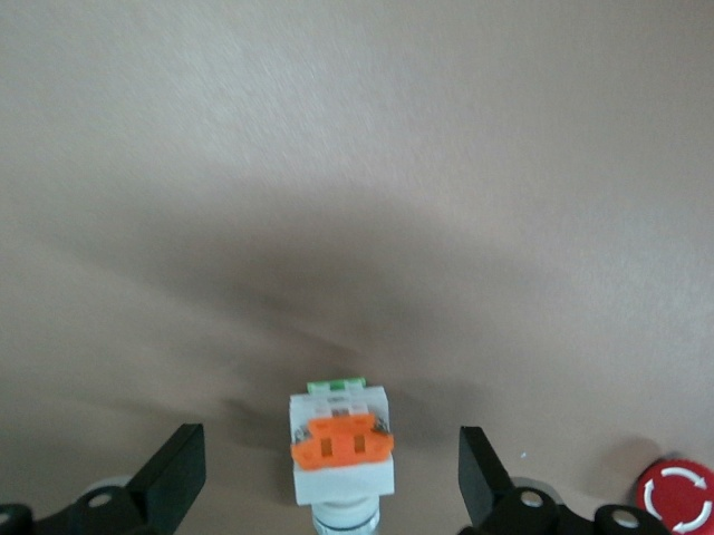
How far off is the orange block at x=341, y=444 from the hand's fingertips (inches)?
Roughly 0.5 inches.
